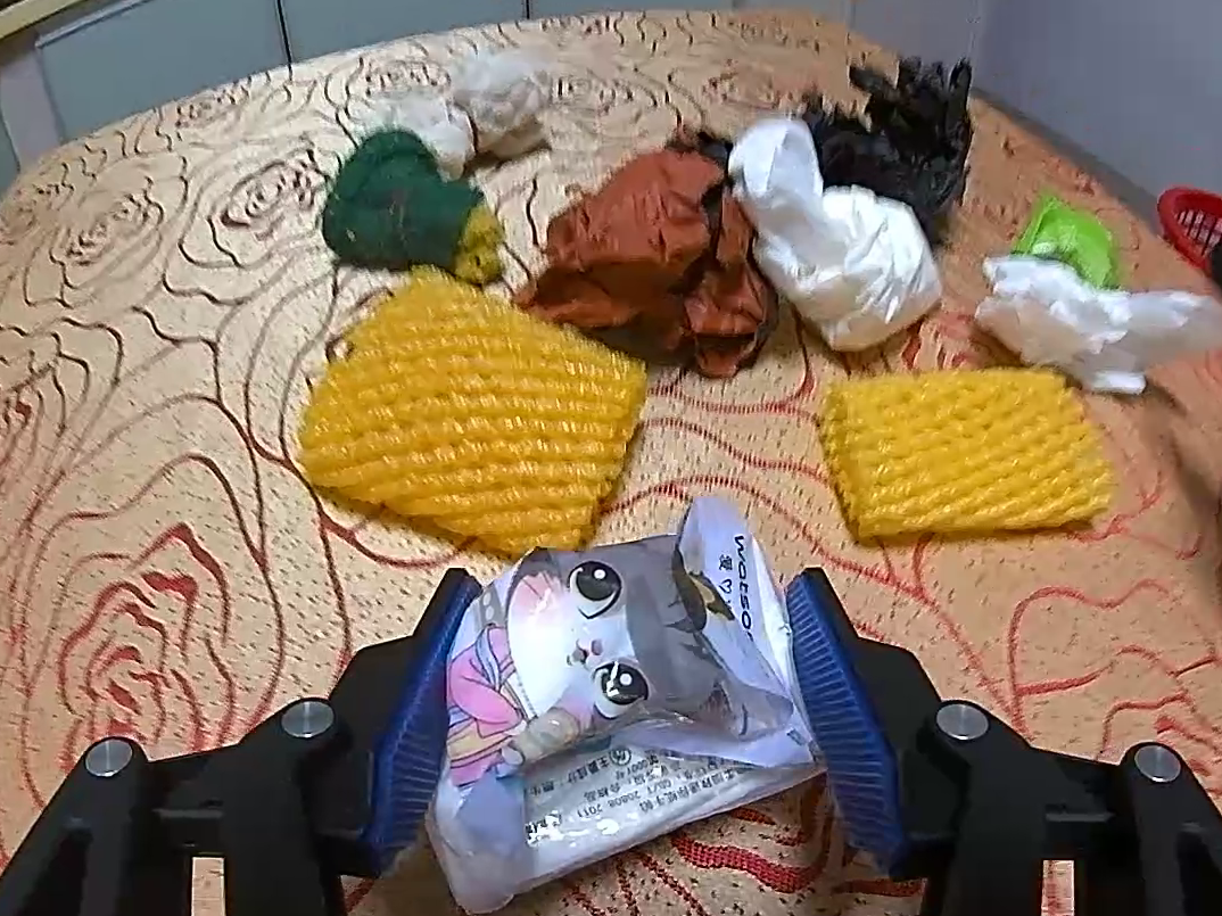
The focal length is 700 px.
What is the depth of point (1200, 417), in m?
0.196
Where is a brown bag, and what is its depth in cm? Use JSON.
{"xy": [665, 252], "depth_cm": 17.5}
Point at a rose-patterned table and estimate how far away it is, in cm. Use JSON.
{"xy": [62, 570], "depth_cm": 14.7}
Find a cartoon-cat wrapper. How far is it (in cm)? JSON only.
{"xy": [619, 684], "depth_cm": 9.1}
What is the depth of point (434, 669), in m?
0.089
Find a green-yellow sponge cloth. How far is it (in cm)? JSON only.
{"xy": [403, 206], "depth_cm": 22.2}
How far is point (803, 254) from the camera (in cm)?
18.9
